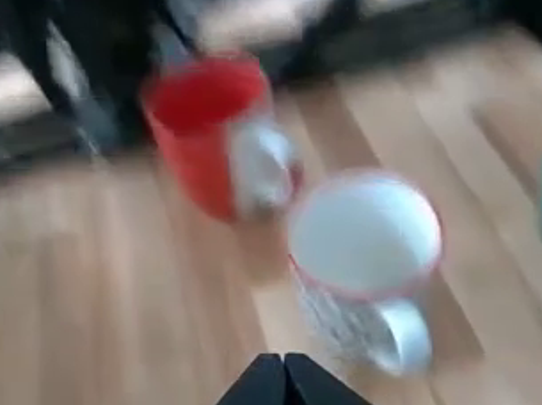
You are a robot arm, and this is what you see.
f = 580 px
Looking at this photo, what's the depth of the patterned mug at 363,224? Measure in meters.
Somewhere near 0.330 m.

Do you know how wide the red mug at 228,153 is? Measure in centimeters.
Around 8.1 cm, I'd say.

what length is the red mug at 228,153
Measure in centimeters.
Probably 12.2 cm.

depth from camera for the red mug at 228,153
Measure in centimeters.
38.8 cm, roughly.

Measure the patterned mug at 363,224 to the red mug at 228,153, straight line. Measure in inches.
My estimate is 4.4 in.

